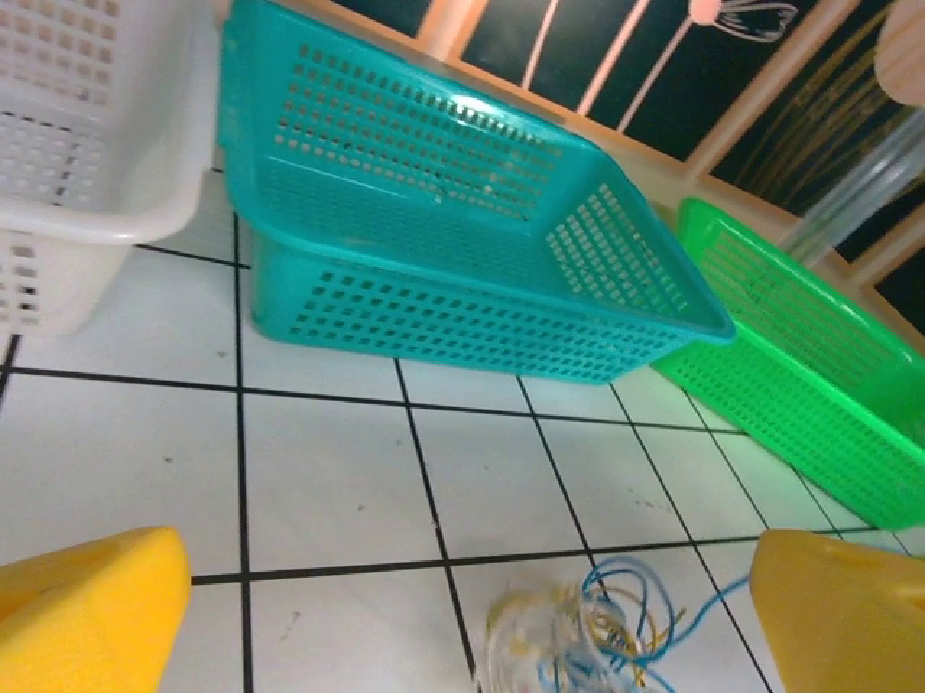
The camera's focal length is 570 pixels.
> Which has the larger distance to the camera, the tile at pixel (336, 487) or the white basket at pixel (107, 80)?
The white basket.
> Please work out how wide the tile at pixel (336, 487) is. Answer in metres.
Approximately 0.092 m.
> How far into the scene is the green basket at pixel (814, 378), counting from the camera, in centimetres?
Approximately 44.3 cm.
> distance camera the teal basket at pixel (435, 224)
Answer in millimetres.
Approximately 508 mm.
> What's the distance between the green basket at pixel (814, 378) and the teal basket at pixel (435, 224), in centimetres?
Approximately 33.4 cm.
